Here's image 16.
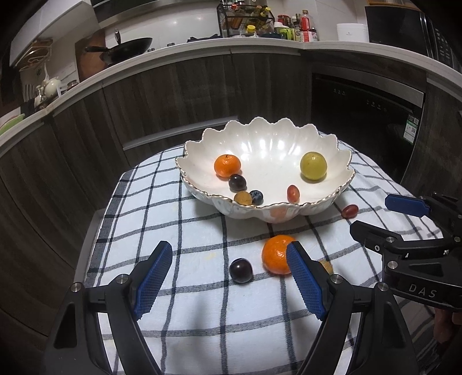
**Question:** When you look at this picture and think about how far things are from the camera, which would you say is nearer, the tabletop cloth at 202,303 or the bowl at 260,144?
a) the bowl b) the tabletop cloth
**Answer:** b

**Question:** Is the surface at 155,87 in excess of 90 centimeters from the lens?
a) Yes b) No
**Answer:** b

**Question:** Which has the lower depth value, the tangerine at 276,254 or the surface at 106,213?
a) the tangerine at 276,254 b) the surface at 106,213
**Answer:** a

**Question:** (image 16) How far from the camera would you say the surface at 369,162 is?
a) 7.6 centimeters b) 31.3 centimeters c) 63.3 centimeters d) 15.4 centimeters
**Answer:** b

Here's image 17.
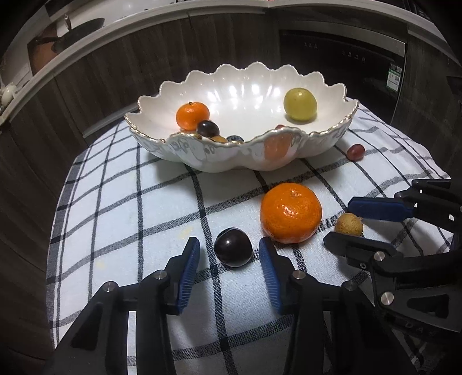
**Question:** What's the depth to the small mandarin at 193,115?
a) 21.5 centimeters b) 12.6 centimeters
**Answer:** a

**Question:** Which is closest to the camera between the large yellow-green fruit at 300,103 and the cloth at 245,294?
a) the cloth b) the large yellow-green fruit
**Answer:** a

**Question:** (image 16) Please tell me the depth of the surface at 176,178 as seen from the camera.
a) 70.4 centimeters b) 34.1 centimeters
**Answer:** b

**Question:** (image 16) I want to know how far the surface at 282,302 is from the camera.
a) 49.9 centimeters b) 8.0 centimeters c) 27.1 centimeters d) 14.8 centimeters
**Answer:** d

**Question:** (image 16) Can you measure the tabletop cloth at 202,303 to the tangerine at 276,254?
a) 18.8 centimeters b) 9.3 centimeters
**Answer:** b

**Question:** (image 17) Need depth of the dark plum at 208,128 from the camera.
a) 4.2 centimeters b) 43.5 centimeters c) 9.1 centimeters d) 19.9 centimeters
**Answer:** d

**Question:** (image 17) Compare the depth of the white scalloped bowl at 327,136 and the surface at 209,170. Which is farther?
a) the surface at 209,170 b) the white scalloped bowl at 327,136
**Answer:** a

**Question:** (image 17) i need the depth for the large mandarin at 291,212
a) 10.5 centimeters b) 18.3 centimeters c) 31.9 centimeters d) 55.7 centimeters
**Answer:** a

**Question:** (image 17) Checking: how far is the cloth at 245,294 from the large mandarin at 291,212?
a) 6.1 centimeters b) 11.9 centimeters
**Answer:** a

